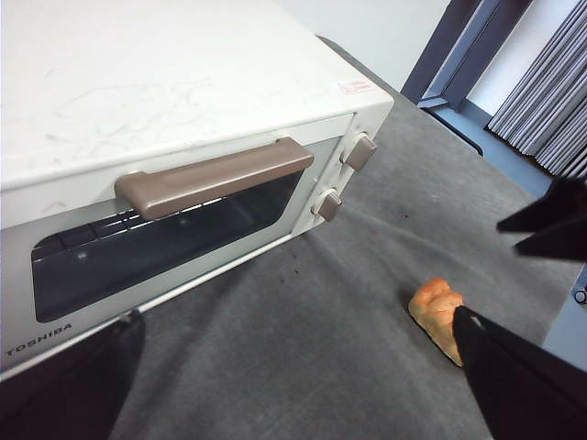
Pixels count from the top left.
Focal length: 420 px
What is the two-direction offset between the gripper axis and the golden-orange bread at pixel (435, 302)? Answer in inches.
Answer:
6.1 in right; 7.3 in down.
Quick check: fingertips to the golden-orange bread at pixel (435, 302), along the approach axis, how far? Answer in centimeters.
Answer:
Roughly 31.3 cm.
